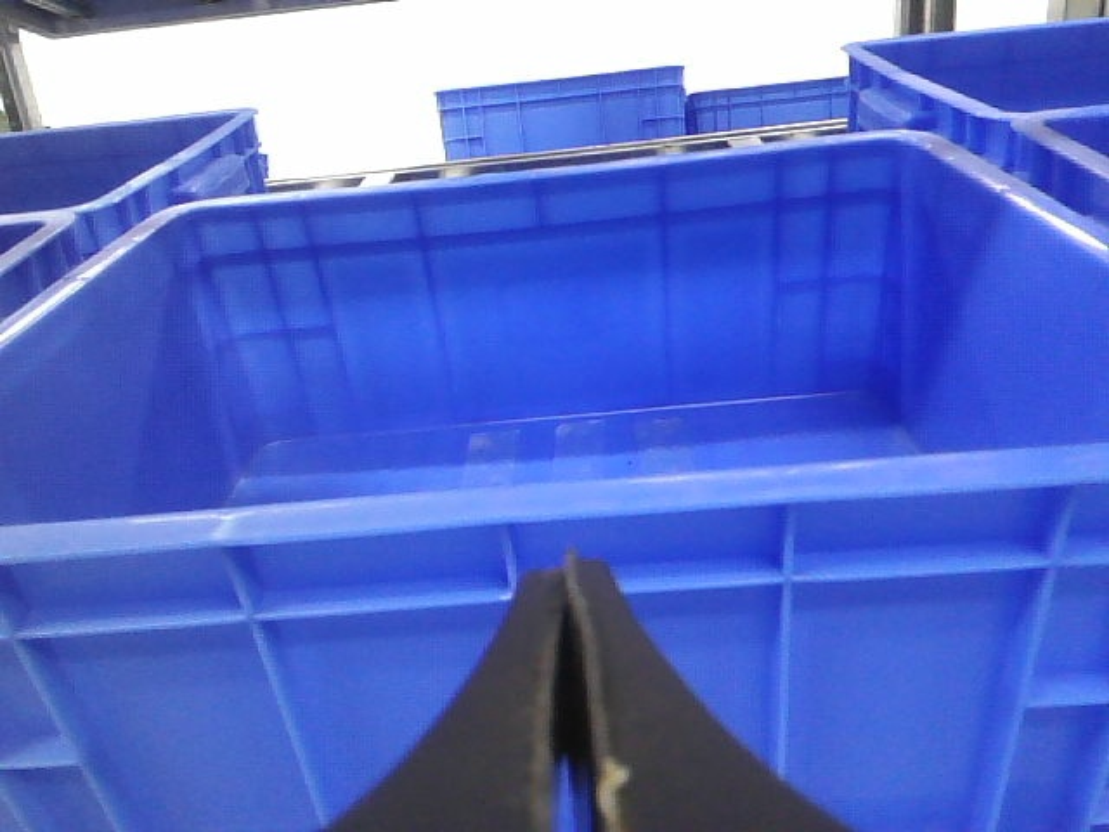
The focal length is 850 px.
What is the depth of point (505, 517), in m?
0.197
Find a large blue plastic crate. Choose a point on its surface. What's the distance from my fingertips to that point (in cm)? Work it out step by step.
Where the fingertips would meet: at (565, 628), depth ≈ 11.7 cm
Large blue plastic crate: at (636, 104), depth ≈ 138.8 cm
Forward = object depth − fingertip depth = 138.8 − 11.7 = 127.1 cm
Right of the fingertips ≈ 12.3 cm
Down from the fingertips ≈ -50.9 cm
Straight-line distance = √(forward² + right² + down²) = √(127.1² + 12.3² + (-50.9)²) = 137.5 cm
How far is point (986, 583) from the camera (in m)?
0.211
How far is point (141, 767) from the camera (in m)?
0.247
